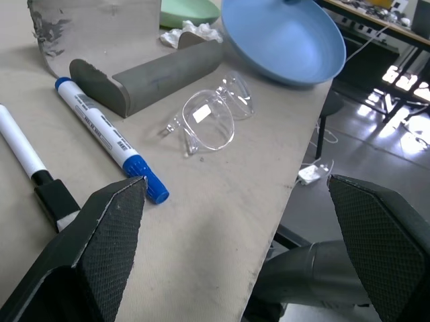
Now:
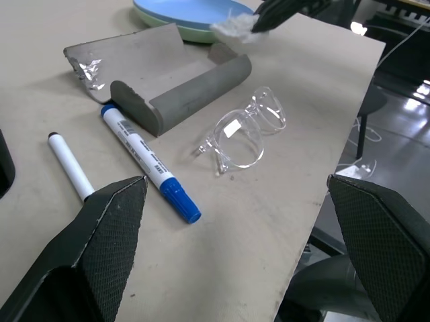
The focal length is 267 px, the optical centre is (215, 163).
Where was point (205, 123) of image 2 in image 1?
[173, 104]
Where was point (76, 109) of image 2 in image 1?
[25, 80]
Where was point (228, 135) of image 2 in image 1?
[198, 121]
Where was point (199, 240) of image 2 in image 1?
[167, 221]
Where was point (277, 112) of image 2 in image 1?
[247, 99]
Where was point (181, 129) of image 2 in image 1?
[147, 109]
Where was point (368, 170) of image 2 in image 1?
[326, 169]
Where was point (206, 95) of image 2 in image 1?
[175, 75]
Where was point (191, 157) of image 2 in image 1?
[158, 137]
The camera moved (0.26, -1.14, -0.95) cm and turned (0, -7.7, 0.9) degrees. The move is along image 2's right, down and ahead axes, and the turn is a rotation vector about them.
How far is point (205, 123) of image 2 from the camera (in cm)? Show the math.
In image 1: (173, 104)
Lens distortion: small
Corrected for the turn = (173, 104) rotated by (0, 7.7, -0.9) degrees = (208, 105)
Disparity in y = 105 - 123 = -18 px
Pixels from centre = 105 - 163 = -58 px
Depth = (focal length * move down - pixels from centre * move ahead) / disparity = (267 * (-1.14) - (-58) * (-0.95)) / (-18) = (-304.38 - 55.1) / (-18) = -359.48 / (-18) = 20.0 cm
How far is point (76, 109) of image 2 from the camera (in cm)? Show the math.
In image 1: (25, 80)
Lens distortion: small
Corrected for the turn = (25, 80) rotated by (0, 7.7, -0.9) degrees = (73, 89)
Disparity in y = 89 - 109 = -20 px
Pixels from centre = 89 - 163 = -74 px
Depth = (focal length * move down - pixels from centre * move ahead) / disparity = (267 * (-1.14) - (-74) * (-0.95)) / (-20) = (-304.38 - 70.3) / (-20) = -374.68 / (-20) = 18.7 cm
